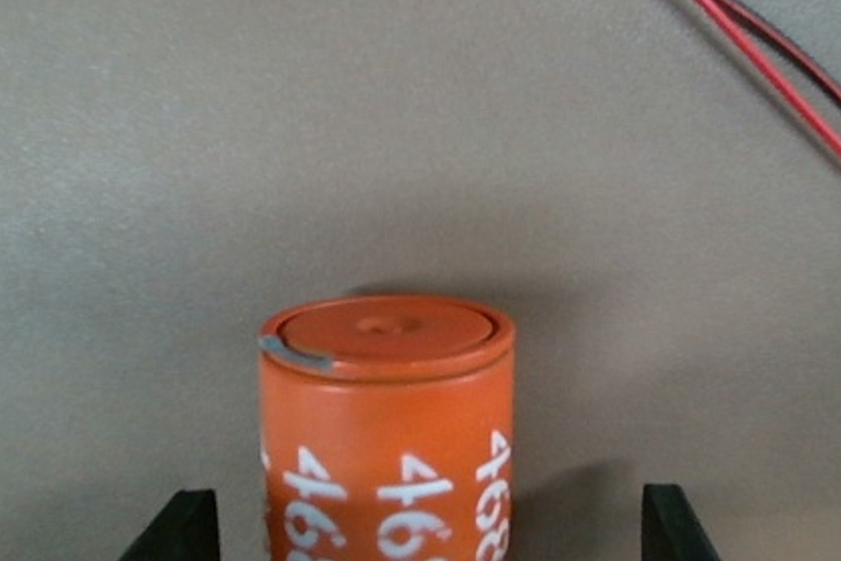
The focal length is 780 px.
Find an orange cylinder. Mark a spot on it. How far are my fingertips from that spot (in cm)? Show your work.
Where the fingertips would meet: pixel (433, 510), depth ≈ 16.4 cm
Orange cylinder: pixel (384, 388), depth ≈ 11.9 cm
Forward = object depth - fingertip depth = 11.9 - 16.4 = -4.5 cm
Right of the fingertips ≈ -0.5 cm
Down from the fingertips ≈ -3.6 cm
Total distance = sqrt(forward^2 + right^2 + down^2) = sqrt((-4.5)^2 + (-0.5)^2 + (-3.6)^2) = 5.8 cm
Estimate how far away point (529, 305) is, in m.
0.161
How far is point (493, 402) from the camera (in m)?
0.130
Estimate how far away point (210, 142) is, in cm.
15.9
